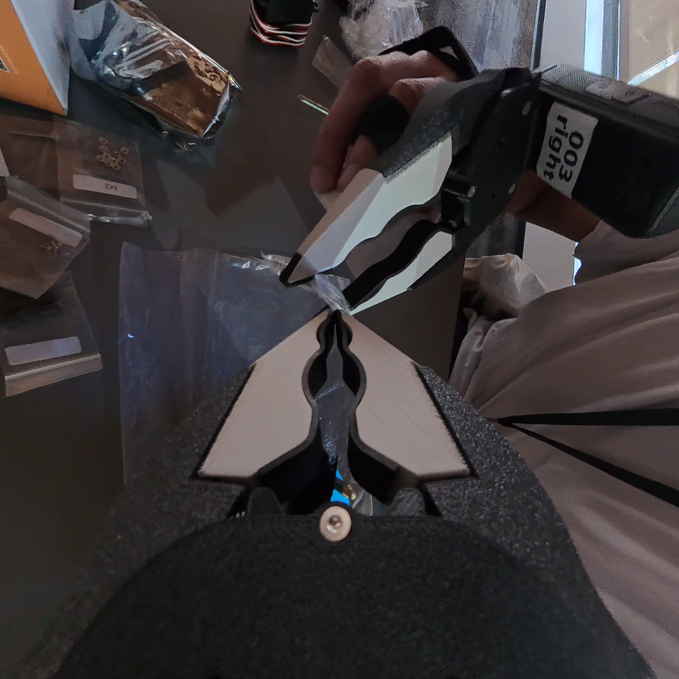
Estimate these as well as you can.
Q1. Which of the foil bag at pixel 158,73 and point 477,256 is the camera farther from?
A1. point 477,256

